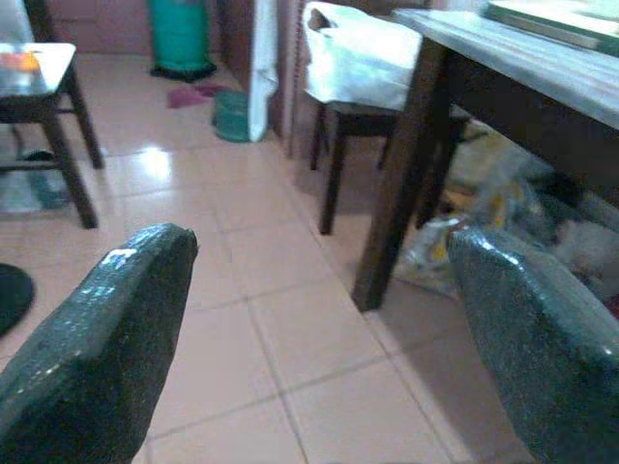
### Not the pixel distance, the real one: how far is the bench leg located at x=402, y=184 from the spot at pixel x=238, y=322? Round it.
Approx. 0.52 m

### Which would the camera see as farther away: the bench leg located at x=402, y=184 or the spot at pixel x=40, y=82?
The spot at pixel x=40, y=82

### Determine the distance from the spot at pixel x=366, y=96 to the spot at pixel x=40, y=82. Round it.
Approx. 0.81 m

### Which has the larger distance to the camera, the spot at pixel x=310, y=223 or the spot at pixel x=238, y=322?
The spot at pixel x=310, y=223

